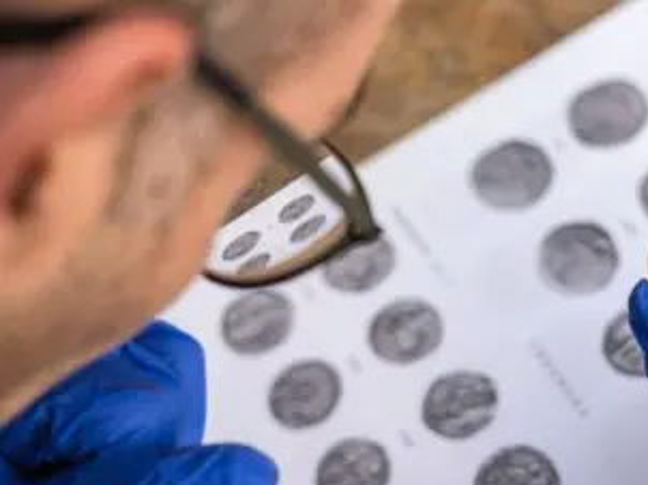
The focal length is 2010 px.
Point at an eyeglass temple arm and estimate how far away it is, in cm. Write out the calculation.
Pixel: (288, 144)
Edges: (198, 59), (376, 228)
Size in pixels = √((376 − 198)² + (228 − 59)²) = 245 px
Physical size ≈ 5.5 cm
Distance from the camera = focal length × physical size / size in pixels = 2010 × 5.5 / 245 = 45.1 cm
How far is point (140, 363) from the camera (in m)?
0.669
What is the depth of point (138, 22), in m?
0.408
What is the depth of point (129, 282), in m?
0.455
